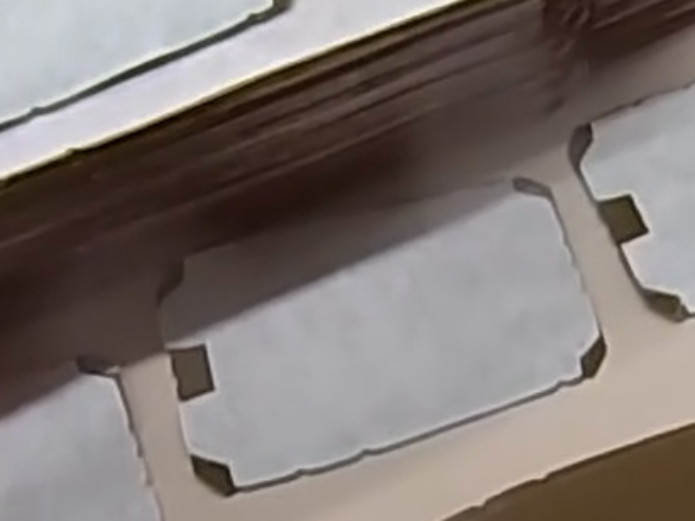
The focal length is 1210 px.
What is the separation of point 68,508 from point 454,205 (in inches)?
5.42

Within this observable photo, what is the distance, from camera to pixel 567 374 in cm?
35.0

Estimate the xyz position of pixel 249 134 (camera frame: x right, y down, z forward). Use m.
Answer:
(-0.027, -0.035, 0.338)

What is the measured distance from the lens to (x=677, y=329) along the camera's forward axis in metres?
0.354

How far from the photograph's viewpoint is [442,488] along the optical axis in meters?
0.339

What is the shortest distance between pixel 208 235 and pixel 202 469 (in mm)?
67

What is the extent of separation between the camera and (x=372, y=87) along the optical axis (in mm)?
342

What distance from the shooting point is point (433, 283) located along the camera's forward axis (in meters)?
0.361

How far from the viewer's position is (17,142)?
0.306m

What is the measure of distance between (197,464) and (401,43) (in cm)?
12.8

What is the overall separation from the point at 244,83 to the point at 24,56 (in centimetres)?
5.6

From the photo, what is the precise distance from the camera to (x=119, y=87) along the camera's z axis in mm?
313

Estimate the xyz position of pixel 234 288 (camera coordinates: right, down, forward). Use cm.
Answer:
(-3.3, 0.8, 36.5)

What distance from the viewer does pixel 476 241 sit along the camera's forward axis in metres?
0.366

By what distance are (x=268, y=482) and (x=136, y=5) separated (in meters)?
0.133

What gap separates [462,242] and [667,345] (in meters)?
0.068

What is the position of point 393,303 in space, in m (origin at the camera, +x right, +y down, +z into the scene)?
(0.014, 0.012, 0.359)

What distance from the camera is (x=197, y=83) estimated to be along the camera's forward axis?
0.312 m
